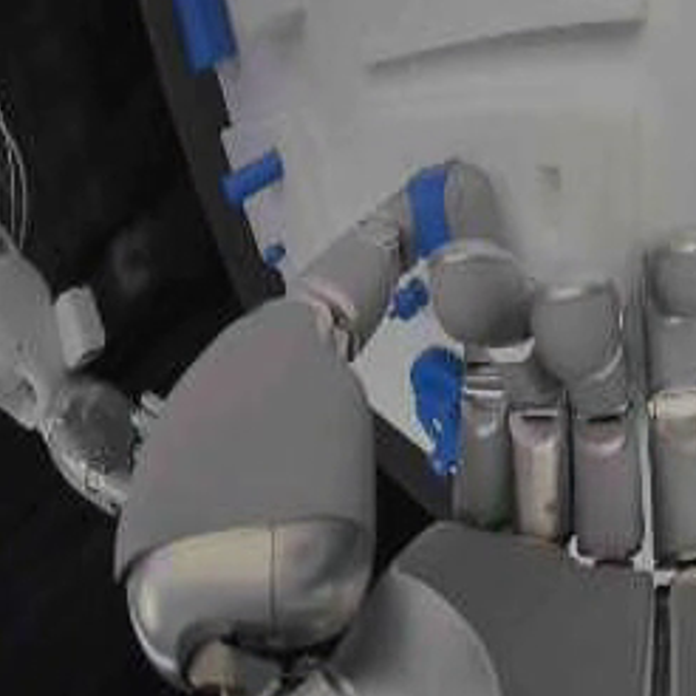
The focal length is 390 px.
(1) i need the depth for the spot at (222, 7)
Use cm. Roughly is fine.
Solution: Around 23 cm.
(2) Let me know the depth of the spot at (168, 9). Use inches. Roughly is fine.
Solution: That's 15 in.
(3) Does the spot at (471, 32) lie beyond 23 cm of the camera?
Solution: No
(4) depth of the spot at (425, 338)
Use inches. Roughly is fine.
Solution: 8 in or so.
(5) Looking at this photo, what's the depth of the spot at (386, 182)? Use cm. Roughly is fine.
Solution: Maybe 16 cm.
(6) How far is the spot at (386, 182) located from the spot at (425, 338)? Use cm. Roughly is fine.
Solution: I'd say 8 cm.
